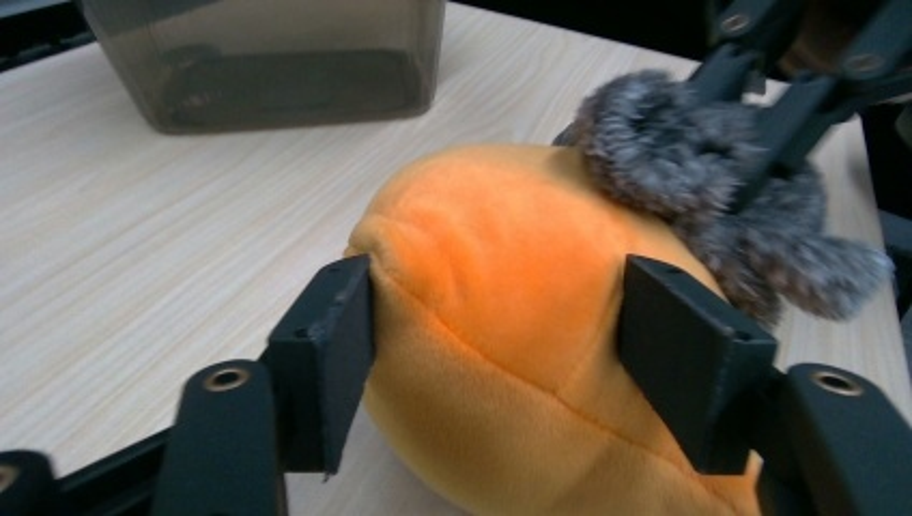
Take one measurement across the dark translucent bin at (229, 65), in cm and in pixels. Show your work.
Actual span: about 19.2 cm
Opposite edges: (115, 66), (435, 66)
Span in the image = 435 - 115 = 320 px
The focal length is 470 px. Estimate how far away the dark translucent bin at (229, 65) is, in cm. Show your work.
Depth = focal length * actual span / span in the image = 470 * 19.2 / 320 = 28.2 cm
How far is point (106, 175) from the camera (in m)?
0.275
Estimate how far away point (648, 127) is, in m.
0.120
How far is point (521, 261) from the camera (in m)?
0.091
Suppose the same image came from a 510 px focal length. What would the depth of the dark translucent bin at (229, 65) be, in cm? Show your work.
Depth = focal length * actual span / span in the image = 510 * 19.2 / 320 = 30.6 cm
